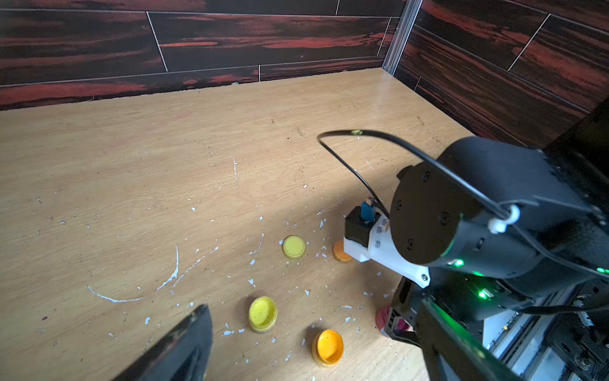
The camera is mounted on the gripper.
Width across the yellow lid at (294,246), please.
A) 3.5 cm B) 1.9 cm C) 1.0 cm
A
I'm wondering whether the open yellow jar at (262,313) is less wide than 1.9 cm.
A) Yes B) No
B
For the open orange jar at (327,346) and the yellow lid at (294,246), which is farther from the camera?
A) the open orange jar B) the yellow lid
B
